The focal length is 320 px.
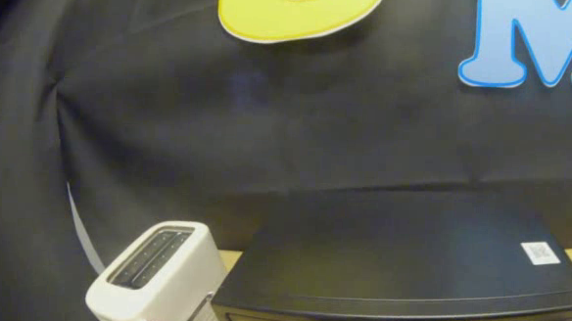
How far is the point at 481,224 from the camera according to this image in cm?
29.2

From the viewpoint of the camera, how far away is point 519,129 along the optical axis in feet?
1.318

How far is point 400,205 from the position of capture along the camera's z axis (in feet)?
1.235

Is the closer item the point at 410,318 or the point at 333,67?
the point at 410,318

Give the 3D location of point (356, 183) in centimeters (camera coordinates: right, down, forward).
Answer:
(11.9, 4.4, 52.2)

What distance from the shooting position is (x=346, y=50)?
1.493 ft

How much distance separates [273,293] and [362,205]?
19.4 cm

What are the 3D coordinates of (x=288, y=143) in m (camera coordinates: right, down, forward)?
(0.003, -0.032, 0.533)

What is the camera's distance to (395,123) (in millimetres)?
469

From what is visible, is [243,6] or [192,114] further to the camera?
[192,114]

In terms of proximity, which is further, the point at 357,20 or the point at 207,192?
the point at 207,192

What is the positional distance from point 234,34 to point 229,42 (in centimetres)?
1.8

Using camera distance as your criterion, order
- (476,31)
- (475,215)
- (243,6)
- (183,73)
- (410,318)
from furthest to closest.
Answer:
(183,73)
(243,6)
(476,31)
(475,215)
(410,318)

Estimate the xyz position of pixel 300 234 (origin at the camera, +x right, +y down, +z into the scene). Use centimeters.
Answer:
(1.4, 9.4, 34.9)

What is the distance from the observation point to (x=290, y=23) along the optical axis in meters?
0.463

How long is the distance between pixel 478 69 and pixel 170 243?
553 mm

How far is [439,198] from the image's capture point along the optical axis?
1.237ft

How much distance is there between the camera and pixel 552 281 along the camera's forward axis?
6.86 inches

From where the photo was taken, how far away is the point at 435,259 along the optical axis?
250 millimetres

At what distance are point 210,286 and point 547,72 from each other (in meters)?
0.656

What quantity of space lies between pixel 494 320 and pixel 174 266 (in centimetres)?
37.3

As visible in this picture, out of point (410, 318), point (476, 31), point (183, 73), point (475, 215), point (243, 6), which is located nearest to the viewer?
point (410, 318)

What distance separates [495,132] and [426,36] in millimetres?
210
